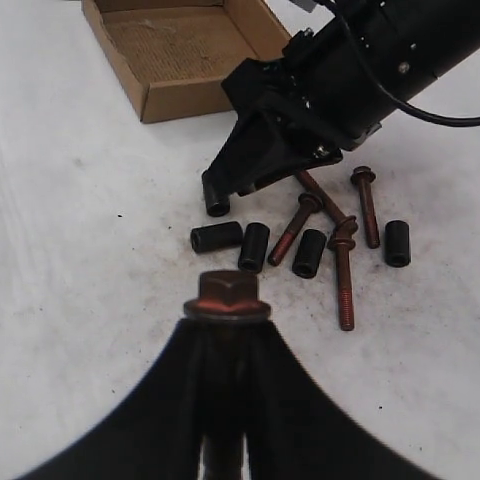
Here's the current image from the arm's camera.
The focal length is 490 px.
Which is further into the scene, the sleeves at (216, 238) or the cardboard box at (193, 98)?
the cardboard box
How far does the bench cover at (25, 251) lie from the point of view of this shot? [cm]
approx. 31.0cm
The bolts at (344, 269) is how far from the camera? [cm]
approx. 35.4cm
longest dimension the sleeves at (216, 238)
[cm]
approx. 3.6cm
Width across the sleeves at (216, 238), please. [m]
approx. 0.017m
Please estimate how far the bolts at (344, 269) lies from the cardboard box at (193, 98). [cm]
approx. 18.0cm
